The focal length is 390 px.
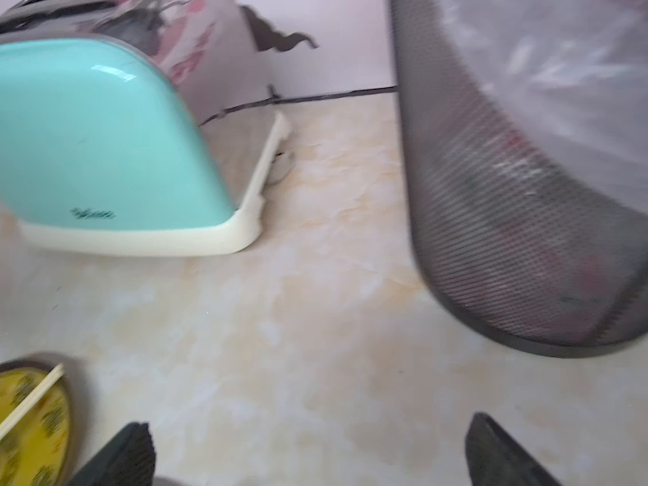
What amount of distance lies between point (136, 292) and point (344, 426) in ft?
0.731

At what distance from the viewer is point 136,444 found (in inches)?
3.53

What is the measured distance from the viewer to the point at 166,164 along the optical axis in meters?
0.283

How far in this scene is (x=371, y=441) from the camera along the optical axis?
25.3cm

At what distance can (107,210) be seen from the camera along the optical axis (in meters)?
0.331

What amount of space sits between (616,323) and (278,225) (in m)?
0.267

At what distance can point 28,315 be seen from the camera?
1.184ft

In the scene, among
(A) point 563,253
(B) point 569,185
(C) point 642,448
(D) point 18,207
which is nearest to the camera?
(B) point 569,185

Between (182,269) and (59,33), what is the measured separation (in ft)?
0.657

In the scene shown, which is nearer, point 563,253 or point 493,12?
point 493,12

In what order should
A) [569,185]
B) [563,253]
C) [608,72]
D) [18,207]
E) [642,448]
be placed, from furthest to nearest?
[18,207] → [642,448] → [563,253] → [569,185] → [608,72]

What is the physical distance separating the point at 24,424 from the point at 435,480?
0.299 m

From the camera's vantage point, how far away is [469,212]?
22.4 cm

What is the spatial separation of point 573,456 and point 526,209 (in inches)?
5.54

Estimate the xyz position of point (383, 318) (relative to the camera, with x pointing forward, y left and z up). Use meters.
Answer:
(0.303, -0.045, -0.053)

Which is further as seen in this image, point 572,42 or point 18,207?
point 18,207

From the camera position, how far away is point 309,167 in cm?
42.4

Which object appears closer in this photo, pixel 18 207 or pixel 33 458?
pixel 33 458

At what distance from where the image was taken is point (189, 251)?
13.56 inches

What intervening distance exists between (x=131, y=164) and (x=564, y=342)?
0.325 m

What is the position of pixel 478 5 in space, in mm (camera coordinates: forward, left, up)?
(131, -53, 76)

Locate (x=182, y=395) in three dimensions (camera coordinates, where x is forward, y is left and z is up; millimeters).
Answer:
(291, 107, -106)

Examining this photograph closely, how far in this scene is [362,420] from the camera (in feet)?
0.858
